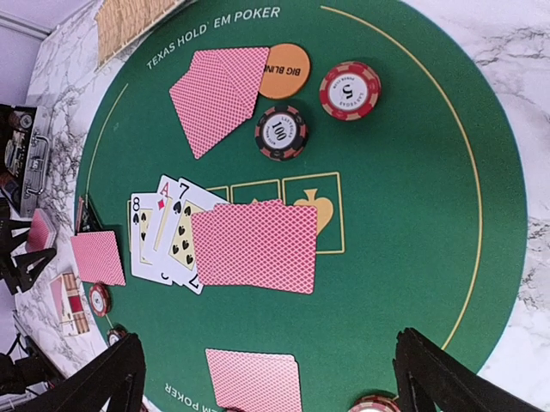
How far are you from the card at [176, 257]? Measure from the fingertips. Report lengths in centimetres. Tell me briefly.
About 18.9 cm straight-line.

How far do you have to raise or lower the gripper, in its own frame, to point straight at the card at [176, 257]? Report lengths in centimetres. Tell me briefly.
It's 7.2 cm down in the gripper's frame.

